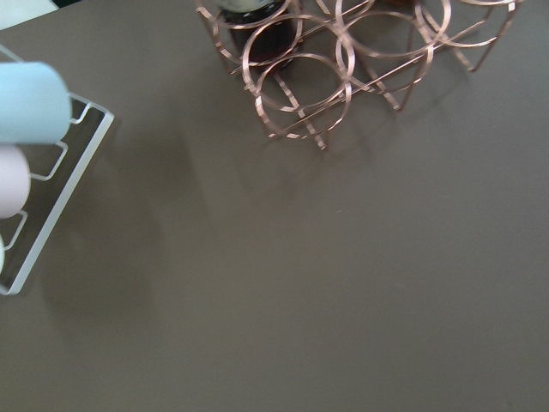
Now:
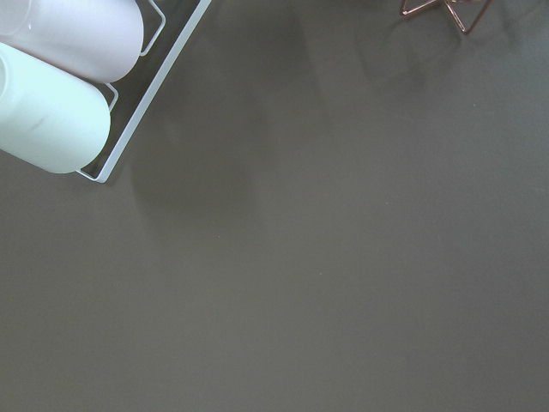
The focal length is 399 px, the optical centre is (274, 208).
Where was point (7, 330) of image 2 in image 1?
out of view
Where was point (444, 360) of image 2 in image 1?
out of view
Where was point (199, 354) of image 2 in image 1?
out of view
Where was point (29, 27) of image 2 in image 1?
out of view
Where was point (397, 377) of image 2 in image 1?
out of view
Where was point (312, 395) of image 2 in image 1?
out of view
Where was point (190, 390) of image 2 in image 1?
out of view
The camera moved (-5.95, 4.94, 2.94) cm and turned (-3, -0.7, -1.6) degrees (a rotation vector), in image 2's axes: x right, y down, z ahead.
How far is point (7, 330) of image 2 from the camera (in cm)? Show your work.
Same point in image 1: out of view, so can't triangulate
Depth ≈ 39.4 cm
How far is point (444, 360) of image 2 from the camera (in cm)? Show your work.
Same point in image 1: out of view, so can't triangulate
Depth ≈ 33.8 cm
